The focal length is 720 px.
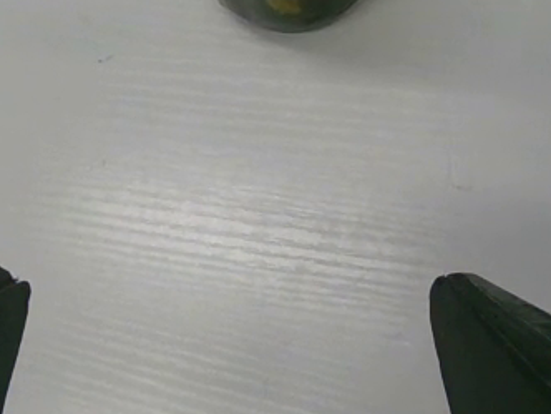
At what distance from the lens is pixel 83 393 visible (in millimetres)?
277

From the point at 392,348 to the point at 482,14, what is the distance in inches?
5.18

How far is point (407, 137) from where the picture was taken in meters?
0.274

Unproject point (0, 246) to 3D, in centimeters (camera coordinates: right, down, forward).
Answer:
(-11.6, 1.7, 29.7)

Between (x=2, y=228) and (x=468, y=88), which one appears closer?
(x=468, y=88)

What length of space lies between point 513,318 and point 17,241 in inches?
9.14

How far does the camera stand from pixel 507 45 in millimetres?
274

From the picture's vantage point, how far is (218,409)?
26.7cm

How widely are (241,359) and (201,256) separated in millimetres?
42

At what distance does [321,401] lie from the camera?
261mm

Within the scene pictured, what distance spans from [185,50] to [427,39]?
99 mm

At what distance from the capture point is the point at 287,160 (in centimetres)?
28.1

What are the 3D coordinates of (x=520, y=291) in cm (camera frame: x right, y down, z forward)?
(8.5, 3.0, 25.6)

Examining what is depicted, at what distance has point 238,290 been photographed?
274 mm

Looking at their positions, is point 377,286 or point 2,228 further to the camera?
point 2,228

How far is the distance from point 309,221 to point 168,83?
84mm

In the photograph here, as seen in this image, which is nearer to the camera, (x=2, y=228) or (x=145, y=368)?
(x=145, y=368)

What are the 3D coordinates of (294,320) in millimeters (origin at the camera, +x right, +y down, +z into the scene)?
(7, 42, 268)

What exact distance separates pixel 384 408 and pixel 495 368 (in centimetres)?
14.4

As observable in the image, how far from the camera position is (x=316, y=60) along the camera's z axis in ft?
0.942

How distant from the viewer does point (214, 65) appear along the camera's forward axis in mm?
295
